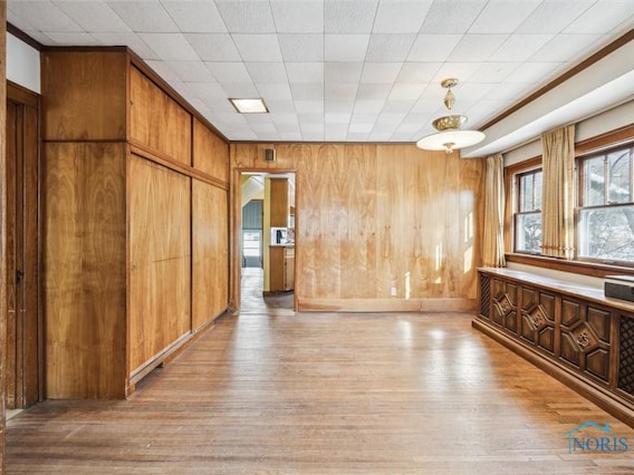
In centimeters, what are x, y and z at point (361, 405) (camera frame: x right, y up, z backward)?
(35, -131, -242)

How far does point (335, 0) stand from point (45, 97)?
2.35 m

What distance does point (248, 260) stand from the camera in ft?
42.0

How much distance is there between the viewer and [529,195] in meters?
4.44

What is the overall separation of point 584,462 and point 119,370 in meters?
3.30

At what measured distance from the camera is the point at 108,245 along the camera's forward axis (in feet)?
8.45

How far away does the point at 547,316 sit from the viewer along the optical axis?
9.87ft

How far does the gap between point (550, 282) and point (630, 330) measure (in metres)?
1.01

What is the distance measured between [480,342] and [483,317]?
631mm

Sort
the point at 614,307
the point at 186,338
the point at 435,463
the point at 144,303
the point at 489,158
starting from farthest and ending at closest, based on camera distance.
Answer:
the point at 489,158 → the point at 186,338 → the point at 144,303 → the point at 614,307 → the point at 435,463

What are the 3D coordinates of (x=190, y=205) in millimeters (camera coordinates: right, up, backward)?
(-1513, 381, -3800)

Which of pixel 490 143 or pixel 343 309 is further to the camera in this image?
pixel 343 309

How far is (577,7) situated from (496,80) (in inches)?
39.1

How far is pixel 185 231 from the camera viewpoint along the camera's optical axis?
3705 mm

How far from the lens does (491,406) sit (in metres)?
2.37

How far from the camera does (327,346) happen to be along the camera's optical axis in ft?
12.0

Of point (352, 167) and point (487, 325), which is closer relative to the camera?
point (487, 325)

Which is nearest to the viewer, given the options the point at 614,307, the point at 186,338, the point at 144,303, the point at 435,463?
the point at 435,463

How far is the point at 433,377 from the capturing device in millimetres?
2844

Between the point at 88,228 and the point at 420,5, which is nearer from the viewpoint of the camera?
the point at 420,5

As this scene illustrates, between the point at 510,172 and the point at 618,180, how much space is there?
1729 mm

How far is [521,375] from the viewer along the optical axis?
2.87 meters

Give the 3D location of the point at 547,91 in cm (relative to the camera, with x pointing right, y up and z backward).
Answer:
(234, 148, -306)
